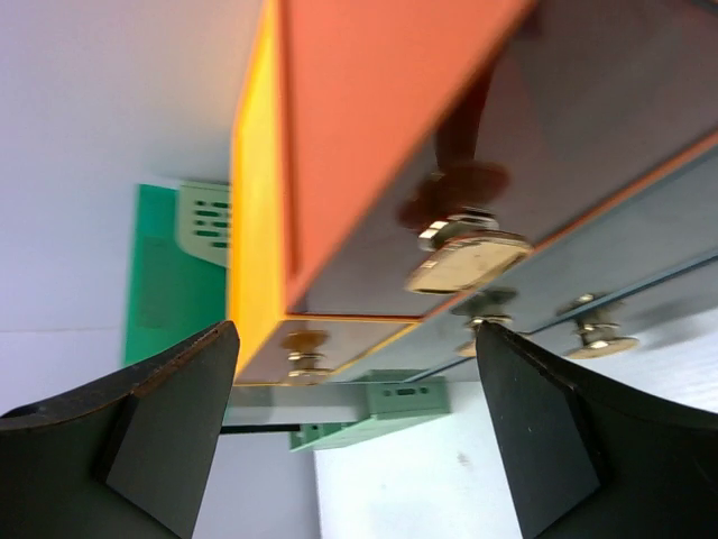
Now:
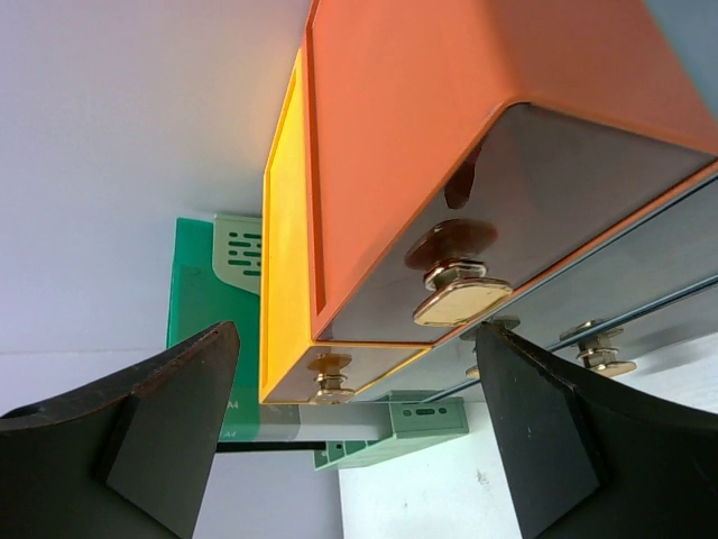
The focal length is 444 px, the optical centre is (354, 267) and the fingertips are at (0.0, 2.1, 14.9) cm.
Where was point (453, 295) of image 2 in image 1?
[455, 255]
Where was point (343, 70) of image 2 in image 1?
out of view
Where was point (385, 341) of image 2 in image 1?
[368, 315]
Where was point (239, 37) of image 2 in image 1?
out of view
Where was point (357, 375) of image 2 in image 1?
[335, 354]
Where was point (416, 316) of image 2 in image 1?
[409, 282]
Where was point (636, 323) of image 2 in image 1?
[640, 297]
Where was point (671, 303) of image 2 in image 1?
[678, 276]
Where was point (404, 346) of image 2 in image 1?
[389, 320]
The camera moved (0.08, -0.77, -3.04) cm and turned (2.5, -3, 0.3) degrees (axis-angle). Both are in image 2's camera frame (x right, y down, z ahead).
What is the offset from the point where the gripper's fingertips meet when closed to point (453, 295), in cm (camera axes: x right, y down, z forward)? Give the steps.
In image 1: (455, 255)
Lens distortion: small
With the camera's turn undone = (455, 255) rotated by (-2.5, 3, -0.3) degrees = (480, 274)
Shift in x = 480 - 453 = 27 px
Pixels from centre = 480 - 354 = 126 px
Depth = (focal length · move right - pixels from centre · move ahead) / shift = (444 · 0.08 - 126 · (-3.04)) / 27 = (35.52 - (-383.04)) / 27 = 418.56 / 27 = 15.5 cm
Right of the camera = (x - centre x) · depth / focal length = (453 - 354) · 15.5 / 444 = 3.5 cm
Down from the camera = (y - centre y) · depth / focal length = (295 - 267) · 15.5 / 444 = 1.0 cm
Offset = (right, down, depth) - fingertips = (3.5, 1.0, 15.5) - (0.0, 2.1, 14.9) = (3.5, -1.1, 0.6) cm
If I closed now, would that point be between the fingertips? maybe
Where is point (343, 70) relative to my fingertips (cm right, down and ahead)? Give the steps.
In image 1: out of view, so can't triangulate
Estimated depth ≈ 22.0 cm
Right of the camera = (x - centre x) · depth / focal length = (343 - 354) · 22.0 / 444 = -0.5 cm
Down from the camera = (y - centre y) · depth / focal length = (70 - 267) · 22.0 / 444 = -9.8 cm
Offset = (right, down, depth) - fingertips = (-0.5, -9.8, 22.0) - (0.0, 2.1, 14.9) = (-0.5, -11.9, 7.1) cm
If I closed now, would that point be between the fingertips? no
